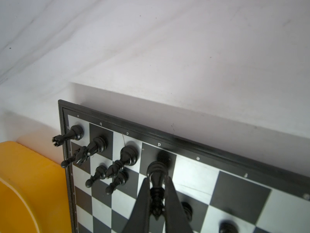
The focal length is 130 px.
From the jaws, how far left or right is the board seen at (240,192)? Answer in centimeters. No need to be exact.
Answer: Right: 7 cm.
